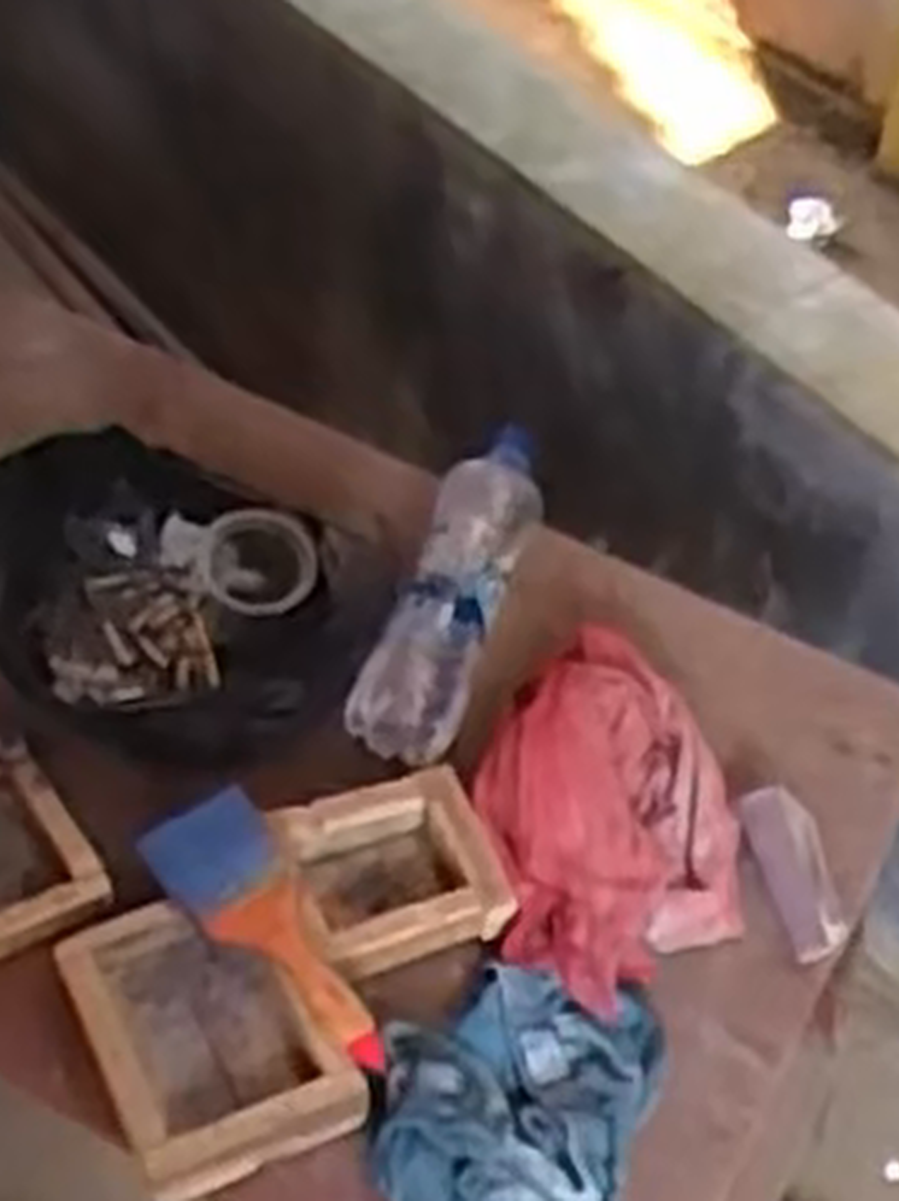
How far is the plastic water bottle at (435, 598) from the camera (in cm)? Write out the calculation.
Opposite edges: (525, 429), (384, 758)
Physical size parallel to the image plane ~ 22.5 cm
Size in the image = sqrt((525 - 384)**2 + (758 - 429)**2) = 358 px
Focal length ~ 1840 px
Depth = focal length * physical size / size in the image = 1840 * 22.5 / 358 = 115.6 cm
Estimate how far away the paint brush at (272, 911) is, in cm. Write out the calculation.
Opposite edges: (184, 809), (374, 1074)
Physical size parallel to the image plane ~ 17.7 cm
Size in the image = sqrt((374 - 184)**2 + (1074 - 809)**2) = 326 px
Depth = focal length * physical size / size in the image = 1840 * 17.7 / 326 = 99.9 cm
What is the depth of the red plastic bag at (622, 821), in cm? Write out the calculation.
Opposite edges: (579, 627), (644, 984)
Physical size parallel to the image plane ~ 21.1 cm
Size in the image = sqrt((644 - 579)**2 + (984 - 627)**2) = 363 px
Depth = focal length * physical size / size in the image = 1840 * 21.1 / 363 = 107.0 cm
